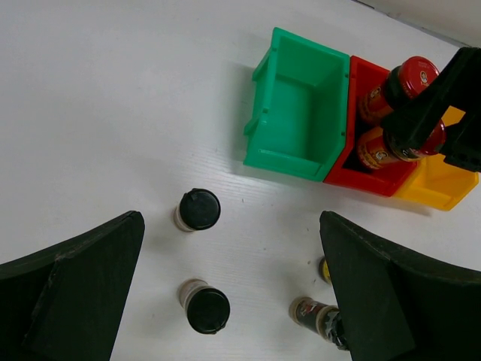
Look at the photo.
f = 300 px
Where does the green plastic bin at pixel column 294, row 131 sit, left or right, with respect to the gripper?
right
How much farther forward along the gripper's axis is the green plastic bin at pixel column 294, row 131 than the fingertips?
26.7 centimetres
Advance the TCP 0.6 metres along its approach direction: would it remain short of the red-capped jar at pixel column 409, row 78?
no
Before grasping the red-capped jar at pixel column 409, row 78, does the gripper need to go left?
no
